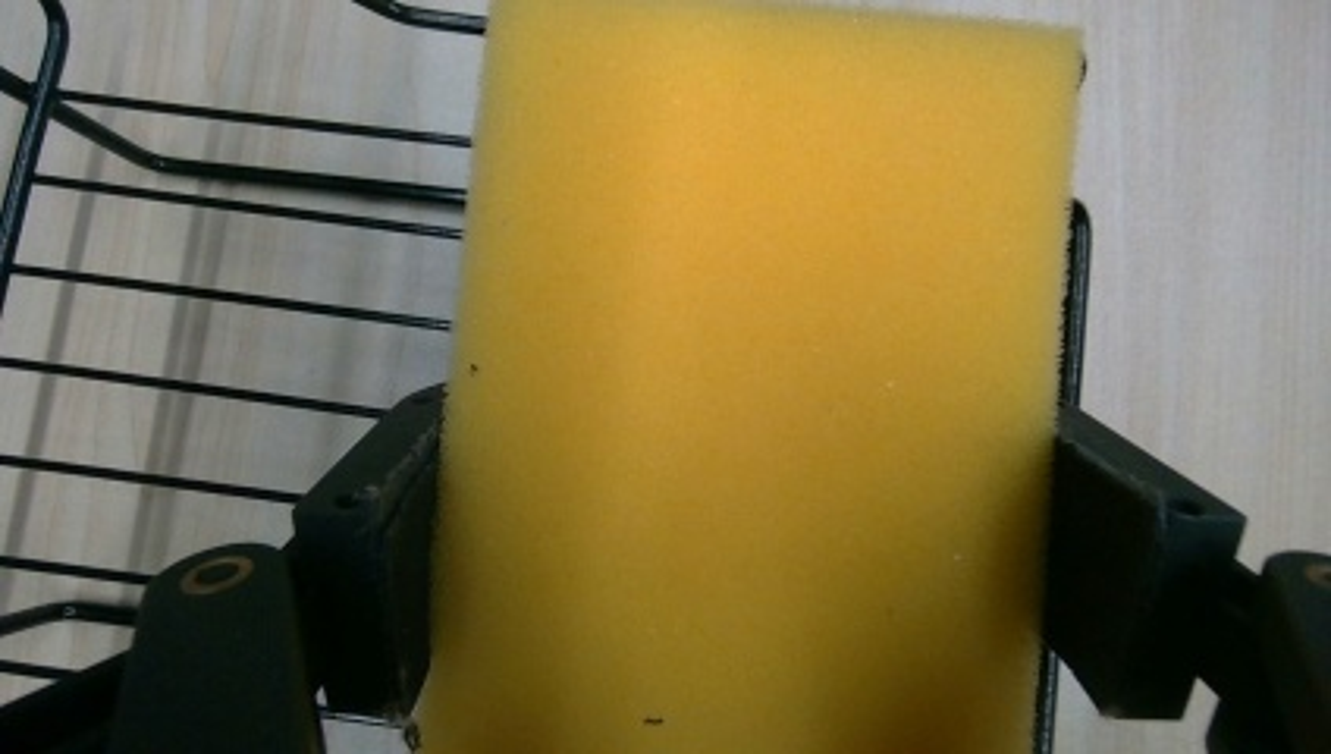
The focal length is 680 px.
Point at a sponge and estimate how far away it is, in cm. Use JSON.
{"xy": [751, 409], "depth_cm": 7.1}
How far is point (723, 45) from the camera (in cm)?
6.9
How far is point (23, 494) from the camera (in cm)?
15.3
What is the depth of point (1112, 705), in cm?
7.2
